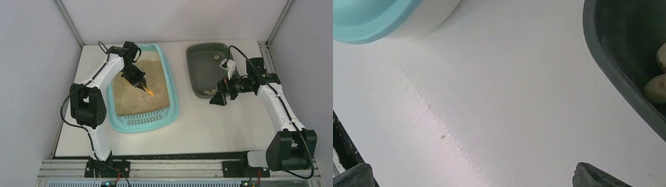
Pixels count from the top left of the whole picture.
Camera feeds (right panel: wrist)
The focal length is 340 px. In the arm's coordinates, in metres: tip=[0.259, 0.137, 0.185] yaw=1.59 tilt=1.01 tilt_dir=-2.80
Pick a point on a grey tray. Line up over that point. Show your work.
Grey tray: at (628, 55)
Spot straight below the gripper: (558, 156)
Offset right in the picture ≈ 0.061 m
Offset up in the picture ≈ 0.084 m
Picture right, in the arm's axes = (cos(yaw), sin(yaw)) = (cos(1.59), sin(1.59)) = (-0.019, 1.000)
Picture up, in the arm's axes = (-sin(yaw), cos(yaw)) = (-1.000, -0.019)
Move = offset right × picture right + offset up × picture up = 0.061 × (-0.019, 1.000) + 0.084 × (-1.000, -0.019) = (-0.085, 0.059) m
New position = tip + move = (0.259, 0.137) + (-0.085, 0.059) = (0.174, 0.196) m
Distance to move = √((-0.085)² + 0.059²) = 0.103 m
Lined up already (within 0.02 m)? 0.103 ≥ 0.02, so no
